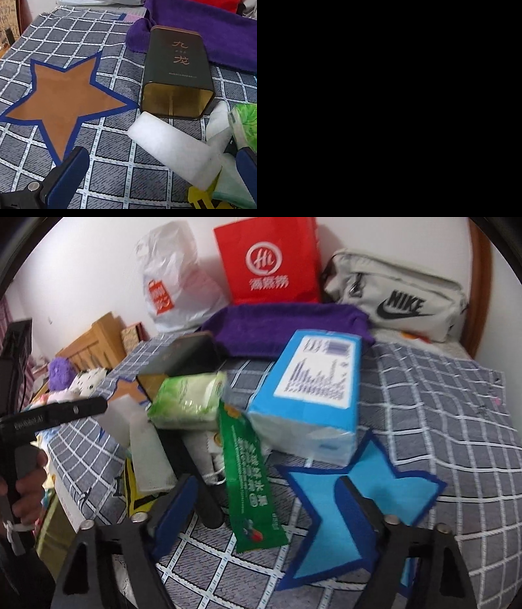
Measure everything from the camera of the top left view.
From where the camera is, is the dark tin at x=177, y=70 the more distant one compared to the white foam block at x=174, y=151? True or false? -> true
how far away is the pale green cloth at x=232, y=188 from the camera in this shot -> 12.8 cm
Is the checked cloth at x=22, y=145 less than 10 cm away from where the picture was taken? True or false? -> false
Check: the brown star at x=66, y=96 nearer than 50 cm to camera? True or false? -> true
